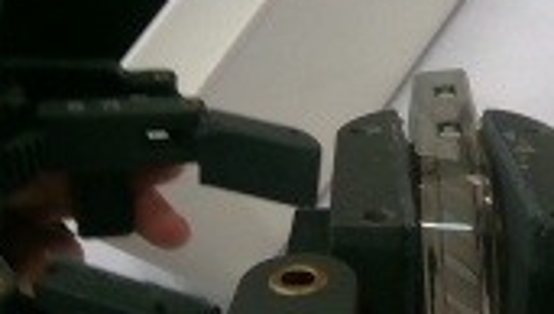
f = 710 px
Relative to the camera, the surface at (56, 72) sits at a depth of 236 mm.
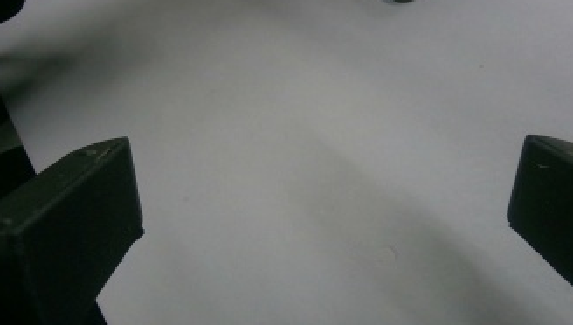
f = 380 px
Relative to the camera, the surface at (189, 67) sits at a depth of 223 mm.
